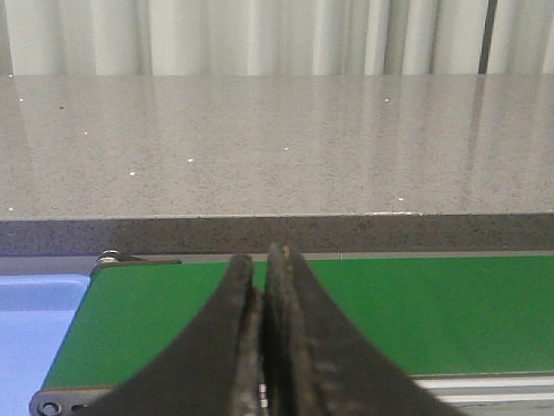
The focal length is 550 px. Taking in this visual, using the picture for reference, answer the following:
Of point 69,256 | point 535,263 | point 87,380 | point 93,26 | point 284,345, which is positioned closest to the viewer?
point 284,345

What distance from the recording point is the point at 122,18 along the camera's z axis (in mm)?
1086

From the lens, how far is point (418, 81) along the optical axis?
3.587ft

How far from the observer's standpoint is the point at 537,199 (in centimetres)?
58.0

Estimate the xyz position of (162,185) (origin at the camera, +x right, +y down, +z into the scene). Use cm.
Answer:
(-12.6, -2.4, 60.7)

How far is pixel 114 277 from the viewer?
0.49 meters

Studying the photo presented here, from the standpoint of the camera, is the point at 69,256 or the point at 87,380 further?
the point at 69,256

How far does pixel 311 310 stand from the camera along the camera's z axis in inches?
3.73

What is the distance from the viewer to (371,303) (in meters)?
0.46

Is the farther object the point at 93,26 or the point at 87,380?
the point at 93,26

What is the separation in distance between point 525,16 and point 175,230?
0.93 meters

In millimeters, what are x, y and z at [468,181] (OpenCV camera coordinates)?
(213, -30, 622)

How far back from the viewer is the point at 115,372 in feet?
1.27

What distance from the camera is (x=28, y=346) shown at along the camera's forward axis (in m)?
0.51

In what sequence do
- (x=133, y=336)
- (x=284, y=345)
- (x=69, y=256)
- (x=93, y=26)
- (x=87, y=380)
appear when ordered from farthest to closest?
1. (x=93, y=26)
2. (x=69, y=256)
3. (x=133, y=336)
4. (x=87, y=380)
5. (x=284, y=345)

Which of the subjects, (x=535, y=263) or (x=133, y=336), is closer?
(x=133, y=336)

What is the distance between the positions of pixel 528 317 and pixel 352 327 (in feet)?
1.32

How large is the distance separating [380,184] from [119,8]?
73.0 centimetres

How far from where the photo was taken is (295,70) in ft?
3.77

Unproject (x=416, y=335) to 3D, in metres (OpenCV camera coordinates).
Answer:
(0.103, 0.094, 0.423)

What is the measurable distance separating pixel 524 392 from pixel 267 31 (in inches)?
34.44

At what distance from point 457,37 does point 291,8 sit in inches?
13.73
